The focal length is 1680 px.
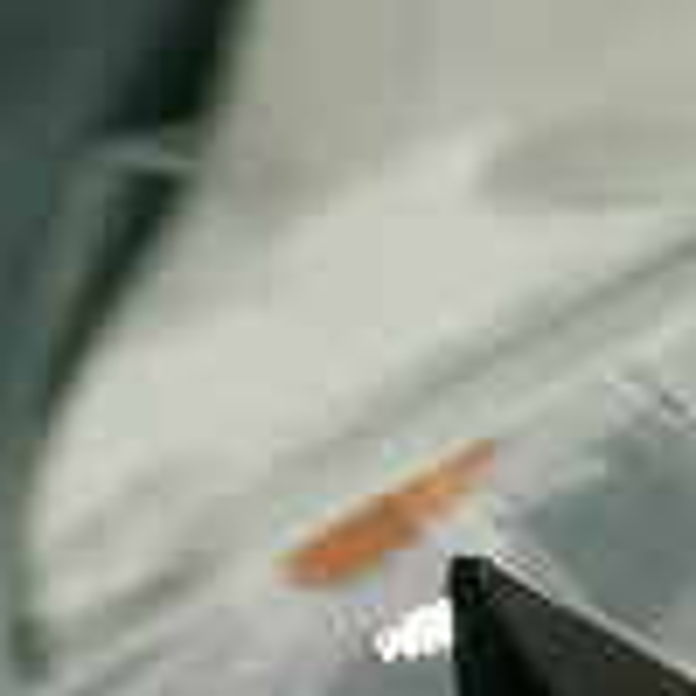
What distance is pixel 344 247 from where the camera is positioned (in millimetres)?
200

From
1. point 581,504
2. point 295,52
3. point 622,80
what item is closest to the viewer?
point 295,52

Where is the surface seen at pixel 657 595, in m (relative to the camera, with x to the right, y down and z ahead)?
(0.068, 0.054, 0.374)

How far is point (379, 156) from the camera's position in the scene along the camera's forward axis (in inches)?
7.60

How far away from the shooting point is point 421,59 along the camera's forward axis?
0.610ft

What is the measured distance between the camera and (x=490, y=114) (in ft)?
0.66

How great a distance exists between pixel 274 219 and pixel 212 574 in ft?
0.22

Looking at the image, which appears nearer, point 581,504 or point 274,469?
point 274,469

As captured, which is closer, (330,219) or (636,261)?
(330,219)

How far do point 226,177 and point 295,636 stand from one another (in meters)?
0.11

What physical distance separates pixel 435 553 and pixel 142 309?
10.9cm

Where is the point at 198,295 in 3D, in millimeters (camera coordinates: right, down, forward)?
(-17, -6, 188)

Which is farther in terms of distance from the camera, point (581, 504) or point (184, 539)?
point (581, 504)

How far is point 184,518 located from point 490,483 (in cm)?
6.9

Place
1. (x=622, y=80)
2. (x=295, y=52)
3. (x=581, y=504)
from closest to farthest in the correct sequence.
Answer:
1. (x=295, y=52)
2. (x=622, y=80)
3. (x=581, y=504)

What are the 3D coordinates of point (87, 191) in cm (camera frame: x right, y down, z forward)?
(-2.6, -1.6, 16.5)

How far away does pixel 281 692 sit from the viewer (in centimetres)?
28.0

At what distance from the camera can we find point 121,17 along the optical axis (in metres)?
0.15

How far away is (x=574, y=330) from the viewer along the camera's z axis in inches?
10.01

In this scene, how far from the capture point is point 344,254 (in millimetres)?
201

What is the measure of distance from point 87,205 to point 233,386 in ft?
0.15

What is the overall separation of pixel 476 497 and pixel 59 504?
0.306ft

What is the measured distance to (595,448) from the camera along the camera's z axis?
291 mm
